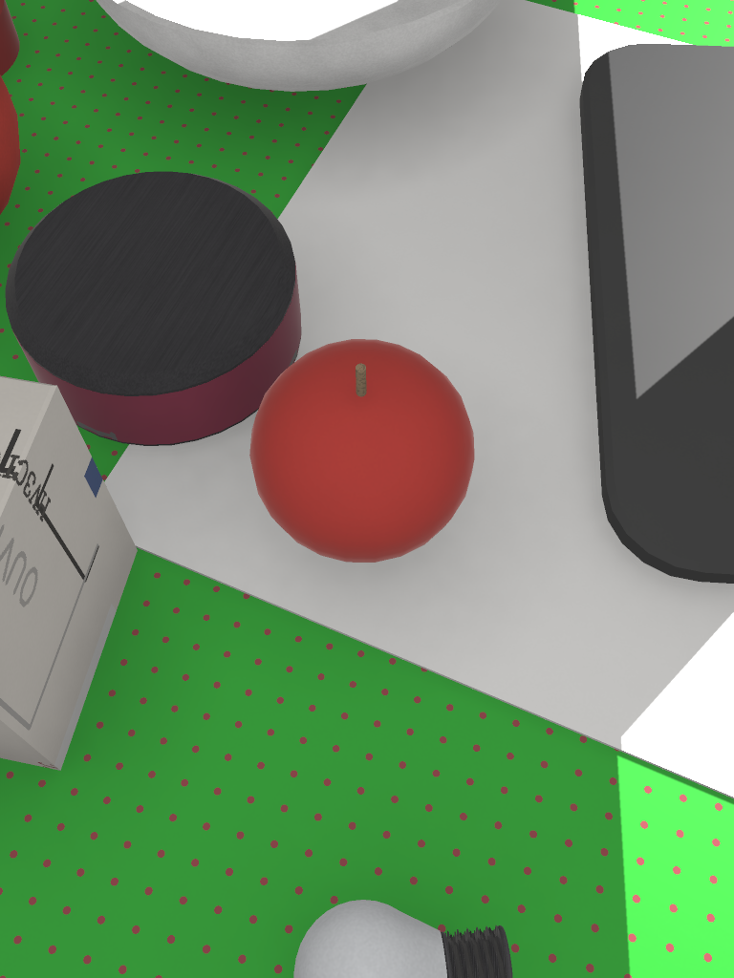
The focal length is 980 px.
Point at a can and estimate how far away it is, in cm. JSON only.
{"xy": [157, 306], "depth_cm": 27.8}
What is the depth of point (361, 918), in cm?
20.9
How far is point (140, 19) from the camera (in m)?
0.323
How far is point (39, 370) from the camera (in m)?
0.277
